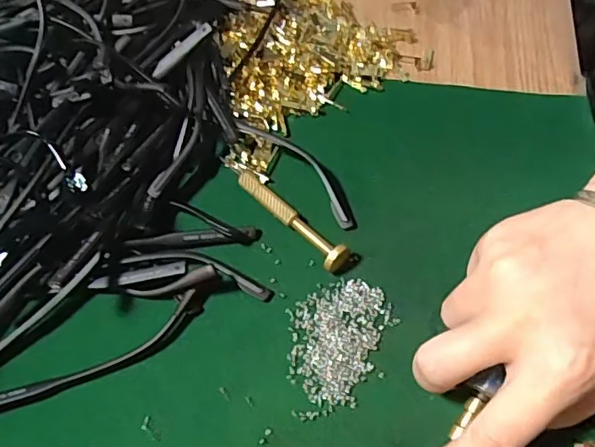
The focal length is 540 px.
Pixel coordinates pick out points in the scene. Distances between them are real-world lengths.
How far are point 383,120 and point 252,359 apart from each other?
0.538 feet

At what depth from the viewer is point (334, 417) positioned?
24.0 cm

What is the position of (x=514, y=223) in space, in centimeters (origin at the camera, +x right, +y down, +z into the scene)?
(8.8, 0.0, 22.0)

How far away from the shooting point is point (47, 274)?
27.5 cm

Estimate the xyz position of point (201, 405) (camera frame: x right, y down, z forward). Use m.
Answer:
(-0.043, 0.082, 0.244)

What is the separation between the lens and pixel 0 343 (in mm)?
259

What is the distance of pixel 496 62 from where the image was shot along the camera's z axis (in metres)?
0.346

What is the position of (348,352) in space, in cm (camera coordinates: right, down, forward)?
(2.4, 6.0, 25.2)

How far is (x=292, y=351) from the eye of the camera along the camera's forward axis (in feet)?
0.834

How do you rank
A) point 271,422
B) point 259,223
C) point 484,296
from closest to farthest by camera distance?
point 484,296
point 271,422
point 259,223

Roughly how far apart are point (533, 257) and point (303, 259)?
114mm

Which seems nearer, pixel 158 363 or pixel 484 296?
pixel 484 296

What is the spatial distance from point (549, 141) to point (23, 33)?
1.045ft

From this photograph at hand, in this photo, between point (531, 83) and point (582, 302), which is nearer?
point (582, 302)

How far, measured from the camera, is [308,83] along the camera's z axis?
33.3 centimetres

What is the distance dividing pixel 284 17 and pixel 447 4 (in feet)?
0.381

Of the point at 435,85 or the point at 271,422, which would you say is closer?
the point at 271,422

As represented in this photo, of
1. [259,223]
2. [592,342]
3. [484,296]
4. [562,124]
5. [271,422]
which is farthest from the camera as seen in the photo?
[562,124]

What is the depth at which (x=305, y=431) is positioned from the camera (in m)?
0.237

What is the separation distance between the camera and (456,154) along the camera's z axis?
31.5cm

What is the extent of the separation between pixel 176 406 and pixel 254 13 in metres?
0.257

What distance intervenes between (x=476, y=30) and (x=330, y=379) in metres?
0.255

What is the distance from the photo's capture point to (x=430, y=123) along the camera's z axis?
0.328 meters
